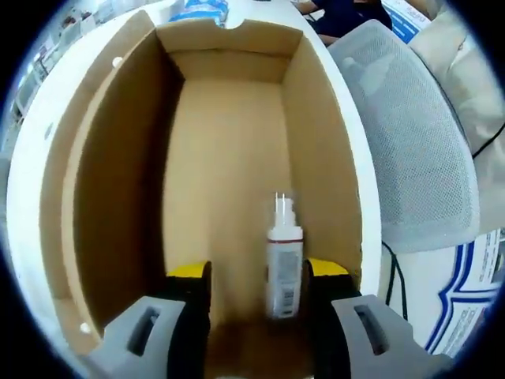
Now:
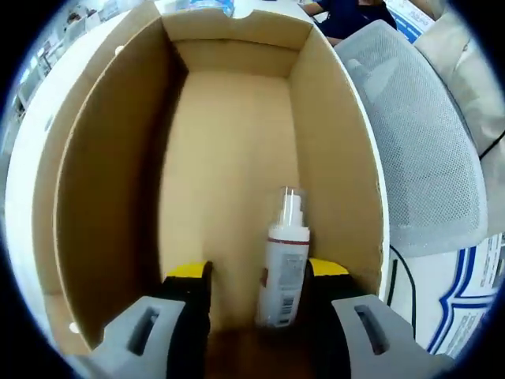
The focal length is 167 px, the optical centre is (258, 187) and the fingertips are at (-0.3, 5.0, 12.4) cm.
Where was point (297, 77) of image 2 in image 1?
[289, 84]
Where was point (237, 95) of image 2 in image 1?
[232, 102]
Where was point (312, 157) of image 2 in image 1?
[302, 160]
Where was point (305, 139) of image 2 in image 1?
[296, 143]
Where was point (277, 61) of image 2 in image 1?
[270, 69]
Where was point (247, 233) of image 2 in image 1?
[246, 233]
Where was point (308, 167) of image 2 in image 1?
[299, 170]
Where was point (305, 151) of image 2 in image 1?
[296, 155]
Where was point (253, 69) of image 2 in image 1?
[247, 77]
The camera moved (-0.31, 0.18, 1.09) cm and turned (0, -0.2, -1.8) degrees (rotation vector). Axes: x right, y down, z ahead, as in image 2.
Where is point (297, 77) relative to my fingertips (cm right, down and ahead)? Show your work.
In image 1: (289, 84)
Lens distortion: too large to triangulate
Depth ≈ 15.1 cm
Right of the camera ≈ 4.3 cm
Down from the camera ≈ -12.1 cm
From the fingertips = (right, down, depth) − fingertips = (4.3, -12.1, 15.1) − (-0.3, 5.0, 12.4) = (4.6, -17.1, 2.7) cm
Would the fingertips close on that exact spot? no
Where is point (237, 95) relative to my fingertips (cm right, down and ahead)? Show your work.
In image 1: (232, 102)
Lens distortion: too large to triangulate
Depth ≈ 16.1 cm
Right of the camera ≈ -2.3 cm
Down from the camera ≈ -10.1 cm
From the fingertips = (right, down, depth) − fingertips = (-2.3, -10.1, 16.1) − (-0.3, 5.0, 12.4) = (-2.0, -15.1, 3.7) cm
Would the fingertips close on that exact spot? no
